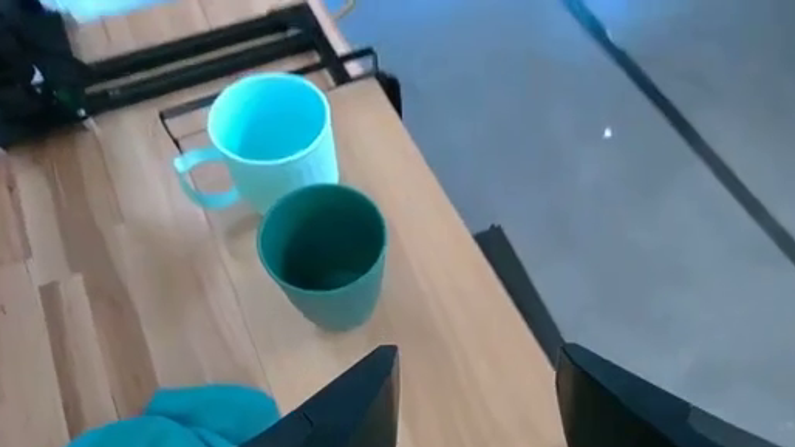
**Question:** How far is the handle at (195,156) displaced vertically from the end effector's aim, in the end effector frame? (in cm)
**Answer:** Up 1.2 cm

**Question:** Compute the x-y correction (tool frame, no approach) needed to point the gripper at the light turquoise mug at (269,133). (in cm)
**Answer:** Left 14.7 cm; up 2.3 cm

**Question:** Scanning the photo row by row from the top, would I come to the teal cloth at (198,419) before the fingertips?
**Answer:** No

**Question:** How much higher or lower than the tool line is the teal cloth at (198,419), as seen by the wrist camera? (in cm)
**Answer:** Down 23.5 cm

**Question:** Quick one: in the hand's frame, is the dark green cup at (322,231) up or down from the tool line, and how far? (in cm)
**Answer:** Down 3.9 cm

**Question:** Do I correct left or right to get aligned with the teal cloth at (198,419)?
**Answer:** Left

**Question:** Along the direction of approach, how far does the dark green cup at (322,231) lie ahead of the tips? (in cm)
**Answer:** About 25.3 cm

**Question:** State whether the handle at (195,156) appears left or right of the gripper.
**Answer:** Left

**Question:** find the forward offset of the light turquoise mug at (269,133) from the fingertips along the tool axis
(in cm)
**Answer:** About 33.0 cm

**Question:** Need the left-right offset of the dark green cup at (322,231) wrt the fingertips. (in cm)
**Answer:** Left 9.2 cm

